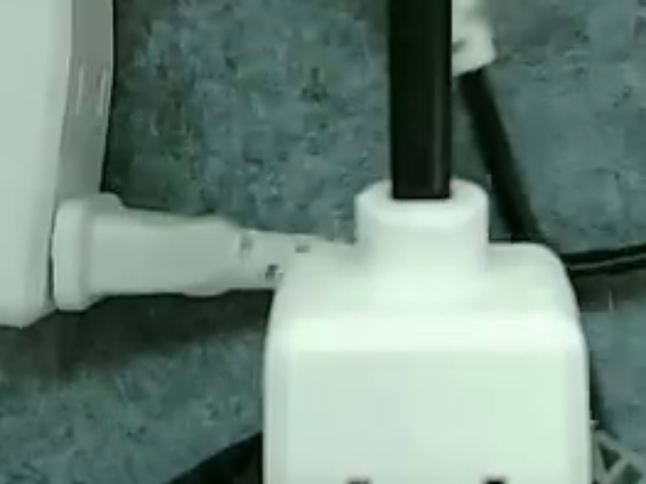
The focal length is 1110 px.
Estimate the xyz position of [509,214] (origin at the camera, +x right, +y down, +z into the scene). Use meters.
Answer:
(0.027, -0.004, 0.161)

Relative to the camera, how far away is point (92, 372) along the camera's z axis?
170mm

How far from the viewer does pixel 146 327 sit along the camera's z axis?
0.554ft

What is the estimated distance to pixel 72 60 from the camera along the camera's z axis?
153 millimetres

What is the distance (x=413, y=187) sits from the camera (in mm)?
108

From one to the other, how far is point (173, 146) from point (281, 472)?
0.076 metres

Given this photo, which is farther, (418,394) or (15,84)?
(15,84)

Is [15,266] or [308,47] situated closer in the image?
[15,266]

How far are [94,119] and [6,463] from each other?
54 millimetres

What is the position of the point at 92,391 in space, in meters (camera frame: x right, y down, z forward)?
(-0.035, 0.023, 0.169)

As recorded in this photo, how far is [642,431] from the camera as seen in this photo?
0.157 metres

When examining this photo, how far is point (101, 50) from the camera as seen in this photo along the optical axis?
16.2 cm

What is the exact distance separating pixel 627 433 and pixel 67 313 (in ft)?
0.281

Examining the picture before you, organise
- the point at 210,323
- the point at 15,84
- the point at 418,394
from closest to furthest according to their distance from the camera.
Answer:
1. the point at 418,394
2. the point at 15,84
3. the point at 210,323

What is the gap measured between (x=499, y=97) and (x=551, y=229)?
0.069ft

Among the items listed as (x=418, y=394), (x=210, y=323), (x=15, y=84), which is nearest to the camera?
(x=418, y=394)

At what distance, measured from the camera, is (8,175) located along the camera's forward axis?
5.76 inches

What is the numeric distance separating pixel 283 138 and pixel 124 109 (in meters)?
0.025

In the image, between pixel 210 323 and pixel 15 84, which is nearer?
pixel 15 84

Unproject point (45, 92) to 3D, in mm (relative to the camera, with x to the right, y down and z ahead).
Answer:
(-36, -19, 149)

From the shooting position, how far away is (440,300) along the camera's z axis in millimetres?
107

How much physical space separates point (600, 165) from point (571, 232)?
1.1 cm

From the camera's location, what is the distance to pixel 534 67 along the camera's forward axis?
0.164 metres
